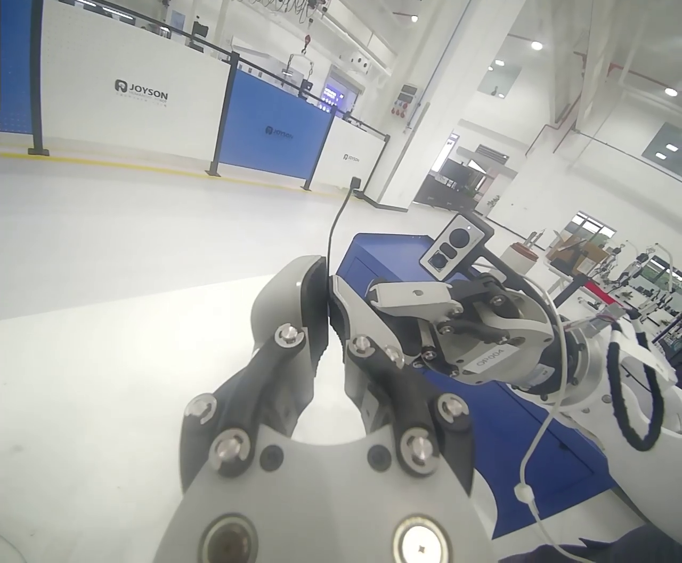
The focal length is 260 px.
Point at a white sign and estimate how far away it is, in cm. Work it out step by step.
Location: (121, 85)
Opposite edges: (120, 145), (138, 27)
Size in the image = √((138 − 120)² + (145 − 27)²) = 119 px
Real size ≈ 95.1 cm
Depth = focal length × real size ÷ size in the image = 260 × 95.1 ÷ 119 = 207.8 cm
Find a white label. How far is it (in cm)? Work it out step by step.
Location: (501, 352)
Opposite edges: (468, 370), (511, 345)
Size in the image = √((511 − 468)² + (370 − 345)²) = 50 px
Real size ≈ 3.3 cm
Depth = focal length × real size ÷ size in the image = 260 × 3.3 ÷ 50 = 17.2 cm
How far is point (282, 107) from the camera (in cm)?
288.3
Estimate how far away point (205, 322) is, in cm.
42.3
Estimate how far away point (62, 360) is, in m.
0.290
